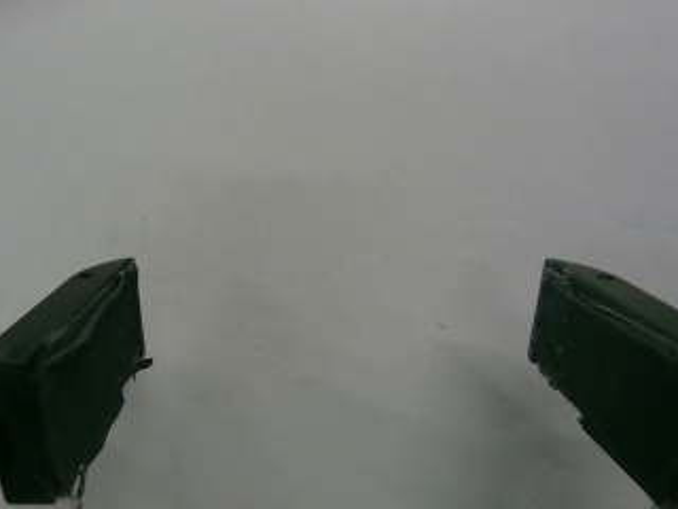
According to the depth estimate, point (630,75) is 20.6 cm from the camera.
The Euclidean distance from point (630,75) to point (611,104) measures 2.4 cm.
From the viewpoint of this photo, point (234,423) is 11.5 cm away.
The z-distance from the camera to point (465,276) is 14.5 cm.
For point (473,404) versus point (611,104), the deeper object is point (611,104).
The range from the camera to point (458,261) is 14.8 cm.
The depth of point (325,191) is 15.7 cm.
